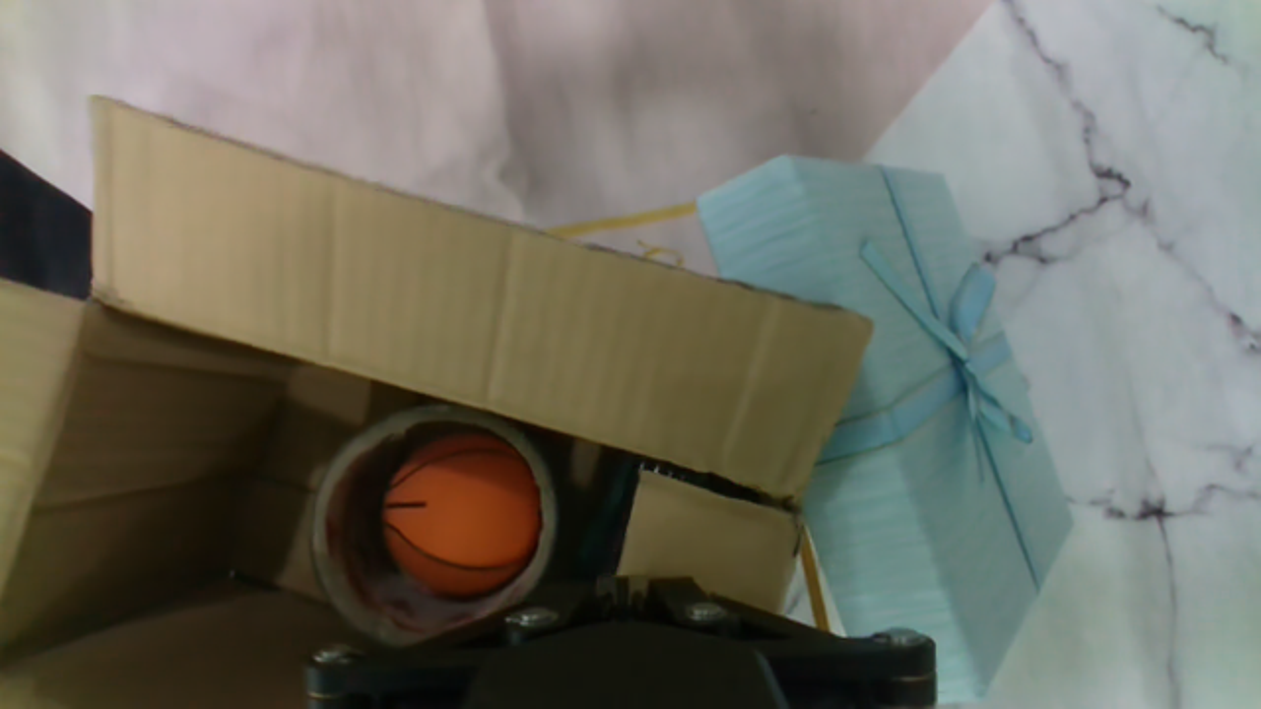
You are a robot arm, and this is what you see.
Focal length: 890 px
Centring the carton at (312, 302) horizontally in the frame: does it need to travel right or left?
Answer: Right
If the gripper fingers can only open to 5 inches, is the orange ball at (462, 513) narrow enough to fit between them?
Answer: Yes
To bring the orange ball at (462, 513) over to the carton at (312, 302), does the robot need to move it down or up in the image?
Answer: Up
